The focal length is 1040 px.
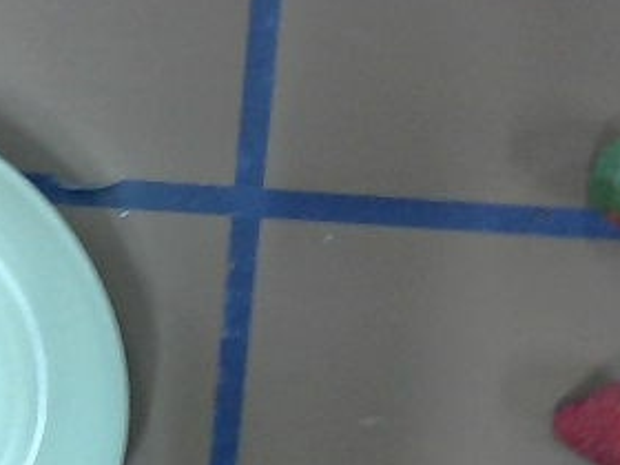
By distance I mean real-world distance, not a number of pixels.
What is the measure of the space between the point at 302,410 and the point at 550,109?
0.430ft

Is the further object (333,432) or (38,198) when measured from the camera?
(333,432)

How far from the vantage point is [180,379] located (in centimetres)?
35.1

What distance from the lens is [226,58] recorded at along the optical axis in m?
0.336

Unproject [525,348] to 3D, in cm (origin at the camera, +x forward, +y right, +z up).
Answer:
(36.1, 7.5, -4.1)

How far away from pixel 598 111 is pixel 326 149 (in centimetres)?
9.1

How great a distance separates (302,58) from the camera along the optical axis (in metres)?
0.338

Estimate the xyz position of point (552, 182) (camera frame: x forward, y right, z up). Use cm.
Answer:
(35.2, 8.1, 1.6)

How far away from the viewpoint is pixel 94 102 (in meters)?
0.335

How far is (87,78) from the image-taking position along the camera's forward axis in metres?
0.333

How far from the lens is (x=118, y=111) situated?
33.6 cm

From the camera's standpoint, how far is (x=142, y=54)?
0.334m

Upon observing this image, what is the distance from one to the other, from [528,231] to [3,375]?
0.182 meters

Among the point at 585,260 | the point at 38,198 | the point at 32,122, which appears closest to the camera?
the point at 38,198

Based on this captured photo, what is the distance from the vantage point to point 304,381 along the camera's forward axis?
1.166 ft

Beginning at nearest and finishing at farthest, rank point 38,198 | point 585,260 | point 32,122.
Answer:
1. point 38,198
2. point 32,122
3. point 585,260

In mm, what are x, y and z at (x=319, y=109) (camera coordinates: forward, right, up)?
(341, 3, 40)

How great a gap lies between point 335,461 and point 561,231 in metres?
0.111

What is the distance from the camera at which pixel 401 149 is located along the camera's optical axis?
34.6 centimetres

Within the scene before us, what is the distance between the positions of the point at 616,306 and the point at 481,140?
7.6 cm

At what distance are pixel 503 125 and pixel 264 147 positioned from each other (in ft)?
0.260

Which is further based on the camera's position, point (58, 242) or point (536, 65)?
point (536, 65)
